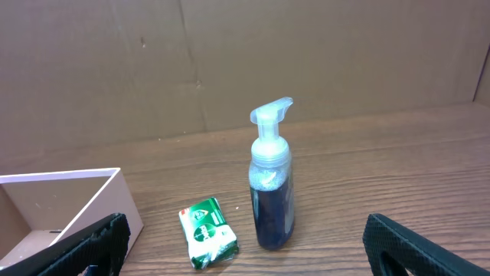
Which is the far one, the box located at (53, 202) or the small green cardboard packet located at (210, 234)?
The more distant is the box.

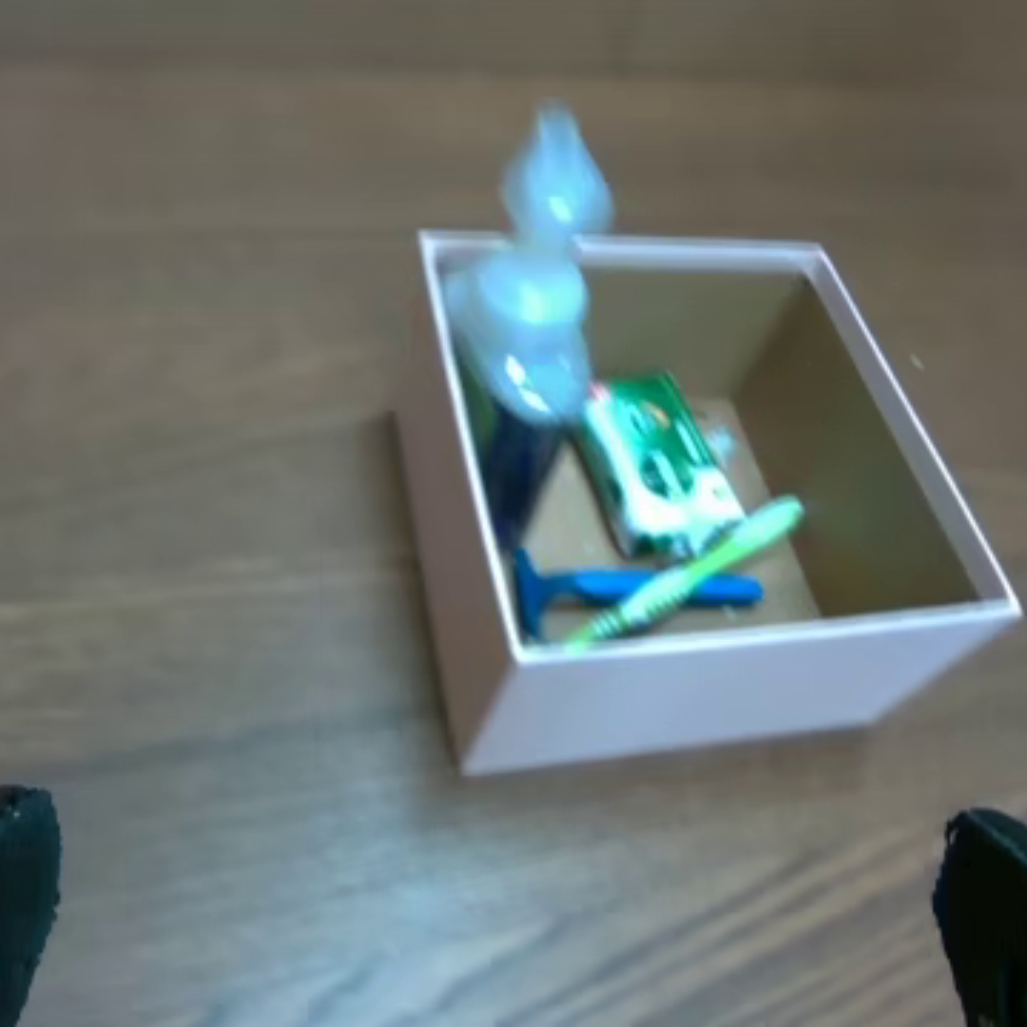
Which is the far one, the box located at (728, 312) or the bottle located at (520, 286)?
The more distant is the box.

